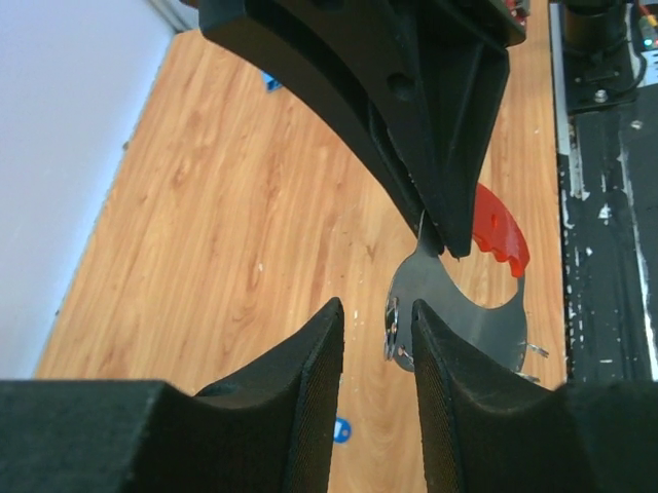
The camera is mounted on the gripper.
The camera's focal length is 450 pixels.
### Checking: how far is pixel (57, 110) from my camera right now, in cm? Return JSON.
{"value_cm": 75.6}

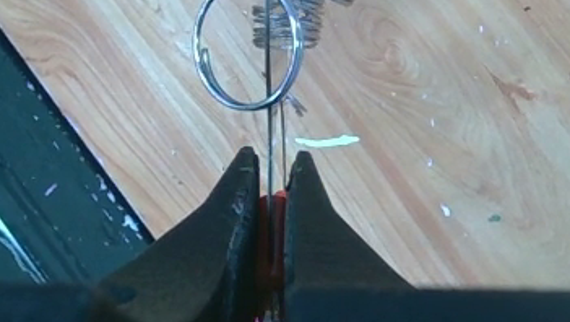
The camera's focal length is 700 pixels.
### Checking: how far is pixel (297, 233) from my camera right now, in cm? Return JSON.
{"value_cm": 9.8}

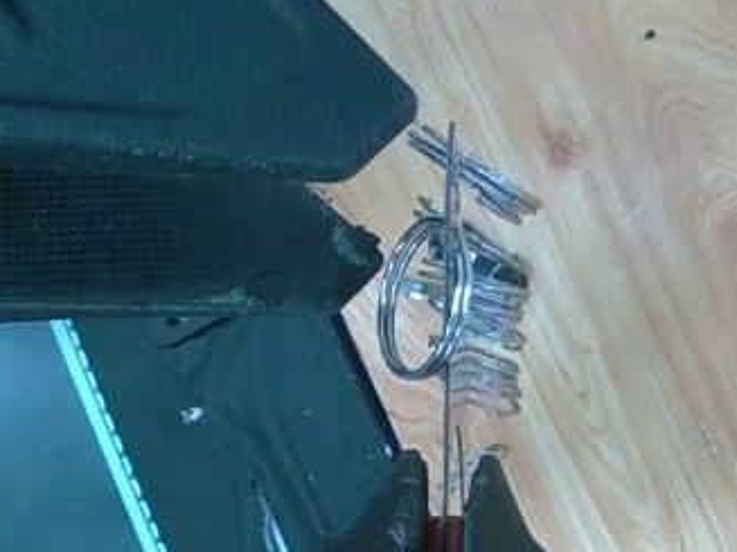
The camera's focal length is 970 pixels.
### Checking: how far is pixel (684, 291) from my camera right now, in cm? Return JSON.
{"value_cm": 37.3}

